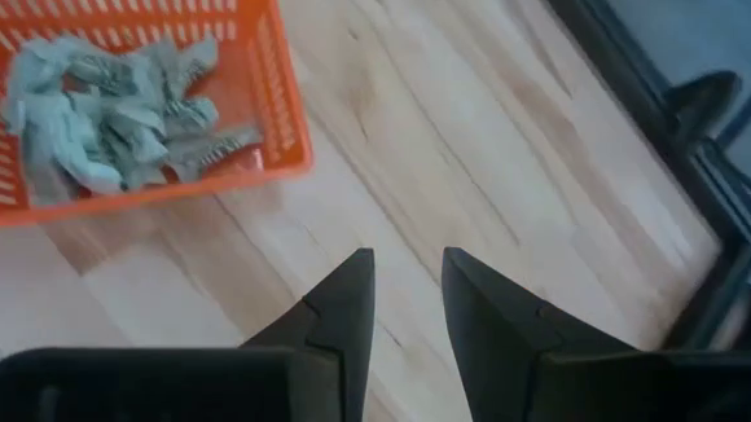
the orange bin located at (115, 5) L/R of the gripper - Left
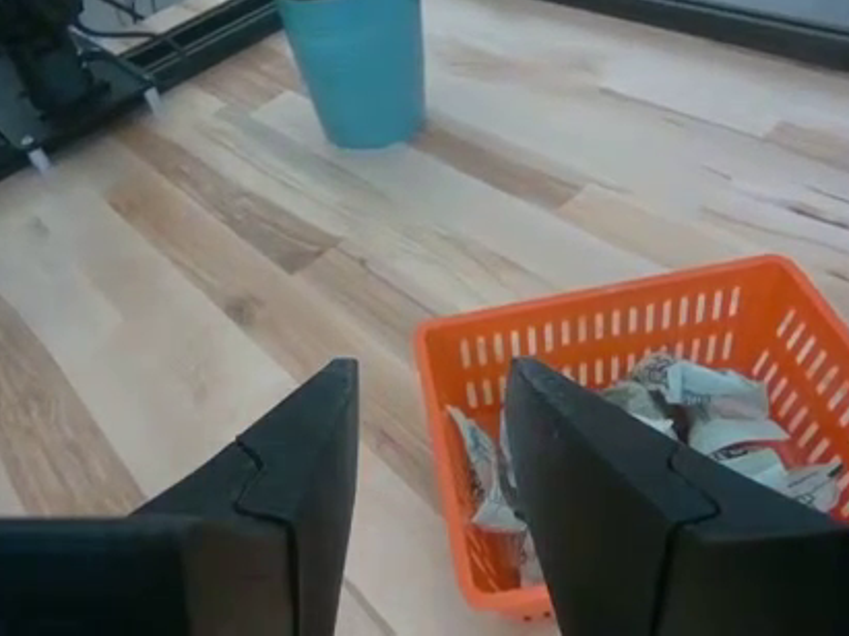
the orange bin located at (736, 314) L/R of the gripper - Right
